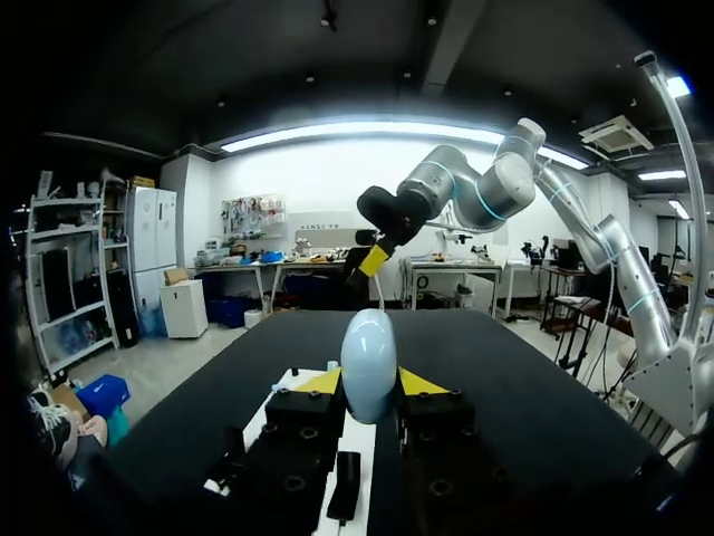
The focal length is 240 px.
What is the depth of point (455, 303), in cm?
296.7
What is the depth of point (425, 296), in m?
2.877
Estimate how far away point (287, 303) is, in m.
2.636
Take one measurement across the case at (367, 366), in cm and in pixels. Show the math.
Physical size ≈ 2.4 cm
Opposite edges: (341, 366), (397, 366)
Apparent size = 397 − 341 = 56 px
